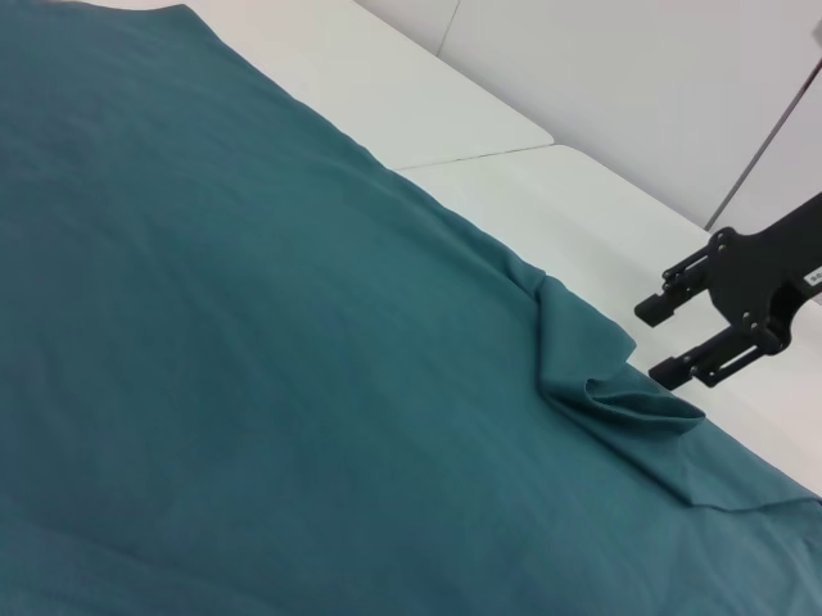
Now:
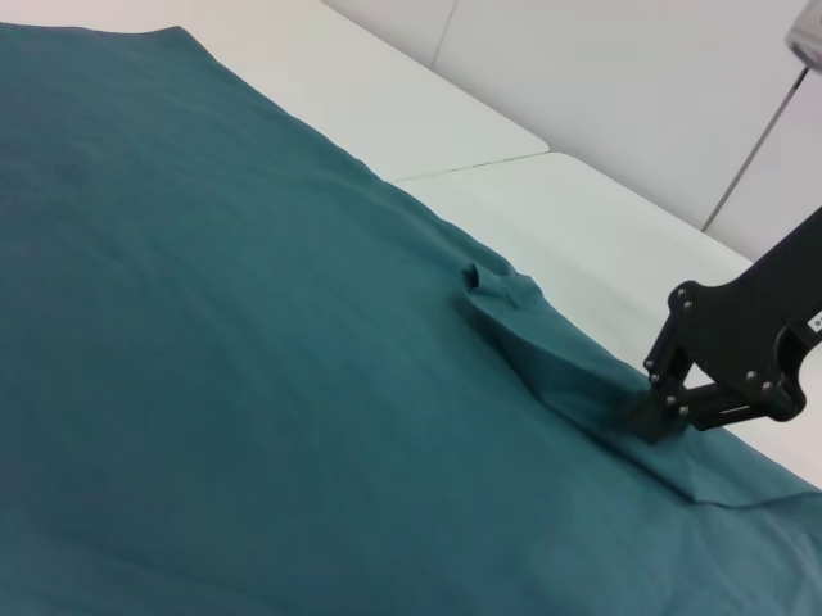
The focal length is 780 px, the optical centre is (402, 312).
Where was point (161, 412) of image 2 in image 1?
[158, 400]
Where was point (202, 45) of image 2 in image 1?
[206, 24]
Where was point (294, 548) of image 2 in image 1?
[290, 543]
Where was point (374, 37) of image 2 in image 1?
[380, 21]
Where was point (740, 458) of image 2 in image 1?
[738, 462]
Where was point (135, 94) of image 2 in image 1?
[138, 72]
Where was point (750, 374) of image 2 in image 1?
moved
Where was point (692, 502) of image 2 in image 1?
[690, 505]
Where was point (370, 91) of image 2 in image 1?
[375, 77]
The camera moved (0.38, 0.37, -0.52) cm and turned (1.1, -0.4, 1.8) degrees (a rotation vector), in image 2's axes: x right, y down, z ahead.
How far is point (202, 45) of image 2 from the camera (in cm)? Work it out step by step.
Same point in image 1: (206, 24)
Lens distortion: small
Corrected for the turn = (206, 24) rotated by (-1.1, 0.4, -1.8) degrees = (204, 48)
Shift in y = 48 - 45 = 3 px, too small to triangulate
Depth ≈ 73.8 cm
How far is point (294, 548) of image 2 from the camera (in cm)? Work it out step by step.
Same point in image 1: (290, 543)
Lens distortion: small
Corrected for the turn = (290, 543) rotated by (-1.1, 0.4, -1.8) degrees = (302, 562)
Shift in y = 562 - 548 = 14 px
Pixels from centre = 562 - 312 = 250 px
Depth = (focal length · move down - pixels from centre · move ahead) / shift = (780 · 0.37 - 250 · (-0.52)) / 14 = (288.6 - (-130)) / 14 = 418.6 / 14 = 29.9 cm
